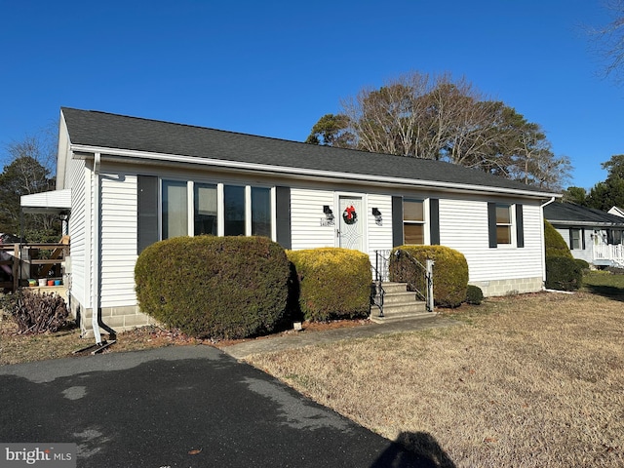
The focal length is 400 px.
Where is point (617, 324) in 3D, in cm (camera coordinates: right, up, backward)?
(568, -168, -752)

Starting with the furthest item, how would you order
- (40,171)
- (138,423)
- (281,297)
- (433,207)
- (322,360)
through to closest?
(40,171) > (433,207) > (281,297) > (322,360) > (138,423)

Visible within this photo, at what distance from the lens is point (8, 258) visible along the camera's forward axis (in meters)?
12.0

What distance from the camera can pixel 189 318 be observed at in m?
6.02

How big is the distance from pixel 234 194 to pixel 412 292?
4.48 metres

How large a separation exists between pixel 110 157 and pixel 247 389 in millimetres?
4757

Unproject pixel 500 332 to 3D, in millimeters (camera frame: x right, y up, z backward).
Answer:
(3214, -1686, -6898)

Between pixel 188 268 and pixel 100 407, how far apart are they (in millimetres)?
2523

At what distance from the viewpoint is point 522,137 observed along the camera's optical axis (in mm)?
32531

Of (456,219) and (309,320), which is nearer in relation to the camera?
(309,320)

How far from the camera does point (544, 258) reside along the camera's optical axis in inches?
521

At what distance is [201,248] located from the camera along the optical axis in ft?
19.9

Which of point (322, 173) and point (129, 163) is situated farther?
point (322, 173)

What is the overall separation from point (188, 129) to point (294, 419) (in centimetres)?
899

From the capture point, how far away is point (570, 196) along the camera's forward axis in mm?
39594

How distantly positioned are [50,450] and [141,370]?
1.95 metres

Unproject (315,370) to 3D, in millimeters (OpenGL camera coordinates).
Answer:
(40, -1615, -4773)

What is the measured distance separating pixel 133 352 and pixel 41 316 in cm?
259

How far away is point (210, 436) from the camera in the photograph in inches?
122

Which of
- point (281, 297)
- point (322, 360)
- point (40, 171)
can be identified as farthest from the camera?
point (40, 171)

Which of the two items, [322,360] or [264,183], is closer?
[322,360]

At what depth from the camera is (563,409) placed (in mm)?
3566

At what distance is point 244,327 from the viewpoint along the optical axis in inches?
244
